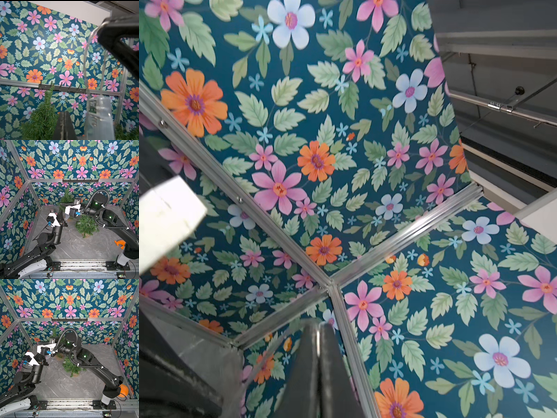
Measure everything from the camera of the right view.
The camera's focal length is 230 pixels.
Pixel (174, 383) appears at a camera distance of 0.105 meters.
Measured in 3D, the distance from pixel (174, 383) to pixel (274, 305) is 0.773 meters.
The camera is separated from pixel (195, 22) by 0.360 meters.
